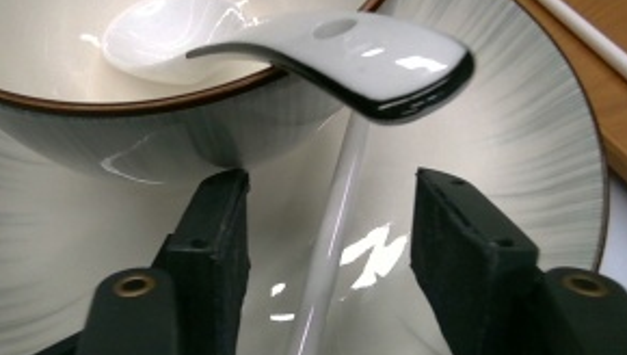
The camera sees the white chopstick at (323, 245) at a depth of 135 mm.
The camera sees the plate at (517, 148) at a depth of 143 mm.
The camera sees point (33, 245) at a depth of 128 mm.
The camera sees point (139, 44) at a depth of 141 mm.
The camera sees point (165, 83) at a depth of 135 mm.
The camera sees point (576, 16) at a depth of 181 mm.
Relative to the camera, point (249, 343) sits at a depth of 122 mm.
